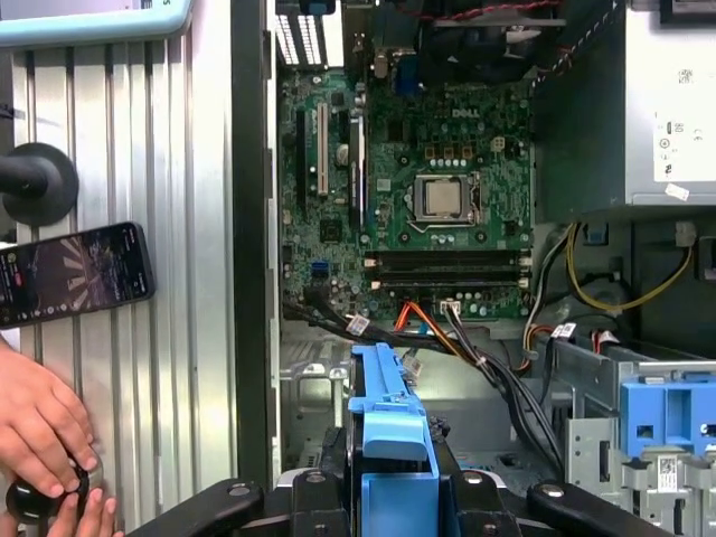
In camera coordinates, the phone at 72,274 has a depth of 434 mm.
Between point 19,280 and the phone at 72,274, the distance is 53 mm.
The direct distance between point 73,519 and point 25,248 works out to 266 mm.
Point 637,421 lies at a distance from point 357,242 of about 265 mm.
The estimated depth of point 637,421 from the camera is 282 mm.
